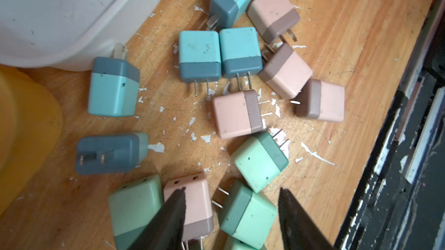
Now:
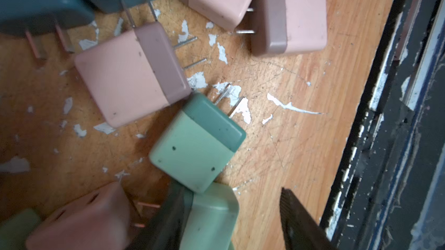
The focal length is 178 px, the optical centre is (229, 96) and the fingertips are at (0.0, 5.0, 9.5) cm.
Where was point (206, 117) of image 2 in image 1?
[269, 145]
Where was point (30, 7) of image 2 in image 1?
[204, 74]
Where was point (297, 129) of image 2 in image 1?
[319, 172]
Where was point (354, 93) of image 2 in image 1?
[362, 157]
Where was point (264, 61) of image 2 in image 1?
[302, 121]
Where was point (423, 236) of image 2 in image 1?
out of view
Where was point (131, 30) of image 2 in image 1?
[242, 92]
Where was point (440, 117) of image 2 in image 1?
[436, 195]
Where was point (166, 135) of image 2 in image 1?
[245, 150]
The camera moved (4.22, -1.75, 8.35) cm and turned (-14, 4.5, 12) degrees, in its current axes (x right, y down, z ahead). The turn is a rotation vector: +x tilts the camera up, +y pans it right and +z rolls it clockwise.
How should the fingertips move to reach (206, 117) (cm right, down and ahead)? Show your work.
In image 1: (269, 145)
Lens distortion: small
With the camera's turn undone = (269, 145) rotated by (14, -4.5, -12) degrees = (258, 93)
Shift in x = 258 - 206 = 52 px
Pixels from centre = 258 - 229 = 29 px
Depth = (focal length × move right - pixels from centre × move ahead) / shift = (178 × 4.22 - 29 × 8.35) / 52 = (751.16 - 242.15) / 52 = 509.01 / 52 = 9.8 cm
Right of the camera = (x - centre x) × depth / focal length = (206 - 229) × 9.8 / 178 = -1.3 cm
Down from the camera = (y - centre y) × depth / focal length = (117 - 96) × 9.8 / 178 = 1.2 cm
Offset = (right, down, depth) - fingertips = (-1.3, 1.2, 9.8) - (0.0, 5.0, 9.5) = (-1.3, -3.8, 0.3) cm
Would the fingertips close on that exact spot? no
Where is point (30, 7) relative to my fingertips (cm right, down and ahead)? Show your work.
In image 1: (204, 74)
Lens distortion: small
With the camera's turn undone = (204, 74) rotated by (14, -4.5, -12) degrees = (179, 35)
Shift in x = 179 - 30 = 149 px
Pixels from centre = 179 - 229 = -50 px
Depth = (focal length × move right - pixels from centre × move ahead) / shift = (178 × 4.22 - (-50) × 8.35) / 149 = (751.16 - (-417.5)) / 149 = 1168.66 / 149 = 7.8 cm
Right of the camera ≈ -8.7 cm
Down from the camera ≈ -3.7 cm
Offset = (right, down, depth) - fingertips = (-8.7, -3.7, 7.8) - (0.0, 5.0, 9.5) = (-8.7, -8.7, -1.7) cm
Would the fingertips close on that exact spot? no
